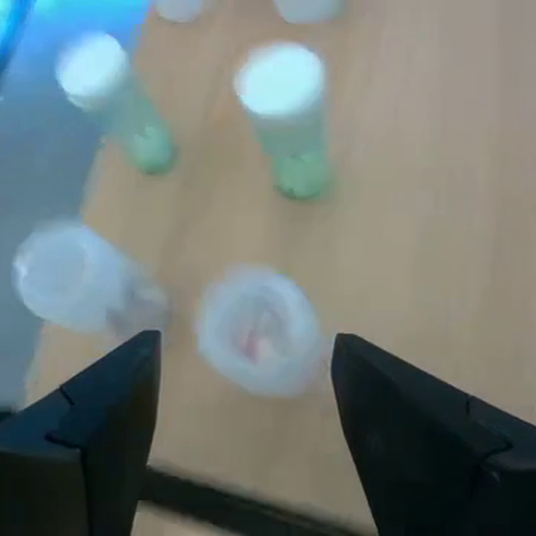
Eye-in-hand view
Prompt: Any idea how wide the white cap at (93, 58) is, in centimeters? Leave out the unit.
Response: 2.6

